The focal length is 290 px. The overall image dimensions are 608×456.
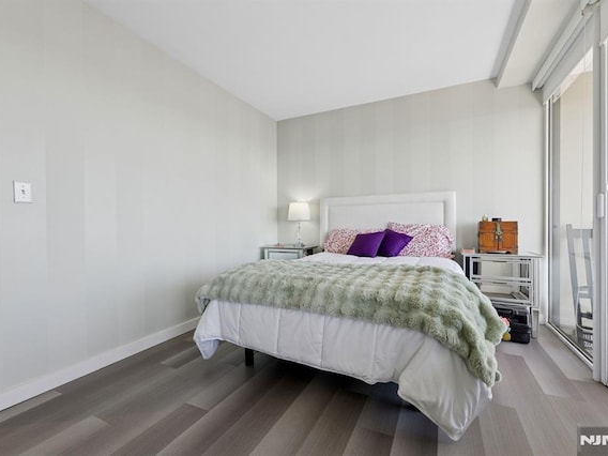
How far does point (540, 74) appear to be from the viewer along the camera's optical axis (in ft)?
8.81

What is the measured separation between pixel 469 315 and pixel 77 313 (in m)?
2.37

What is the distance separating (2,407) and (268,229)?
289 centimetres

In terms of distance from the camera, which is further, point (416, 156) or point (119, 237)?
point (416, 156)

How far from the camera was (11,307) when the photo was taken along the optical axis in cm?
162

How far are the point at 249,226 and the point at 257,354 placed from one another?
1.76m

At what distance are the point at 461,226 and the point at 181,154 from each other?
3.02m

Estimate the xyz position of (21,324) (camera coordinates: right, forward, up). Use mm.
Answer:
(-1651, 1665, -566)

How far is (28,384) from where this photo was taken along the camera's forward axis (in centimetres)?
167

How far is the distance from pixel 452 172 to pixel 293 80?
203 cm

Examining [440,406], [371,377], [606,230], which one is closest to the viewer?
[440,406]

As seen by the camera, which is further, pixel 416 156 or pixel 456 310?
pixel 416 156

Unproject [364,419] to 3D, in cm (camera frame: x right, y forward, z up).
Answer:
(30, 145, -97)

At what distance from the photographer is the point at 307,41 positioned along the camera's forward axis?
7.95 feet

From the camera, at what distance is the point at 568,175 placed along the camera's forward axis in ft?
8.13

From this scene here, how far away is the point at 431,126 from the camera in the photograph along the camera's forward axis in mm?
3307

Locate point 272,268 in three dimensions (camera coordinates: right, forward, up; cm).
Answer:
(-23, 203, -28)

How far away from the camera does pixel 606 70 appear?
176 centimetres

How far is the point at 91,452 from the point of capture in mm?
1249

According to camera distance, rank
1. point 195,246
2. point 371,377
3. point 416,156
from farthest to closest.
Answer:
point 416,156
point 195,246
point 371,377

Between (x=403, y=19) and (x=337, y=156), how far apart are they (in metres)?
1.76

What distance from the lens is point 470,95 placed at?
314 cm

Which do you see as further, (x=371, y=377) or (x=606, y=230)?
(x=606, y=230)
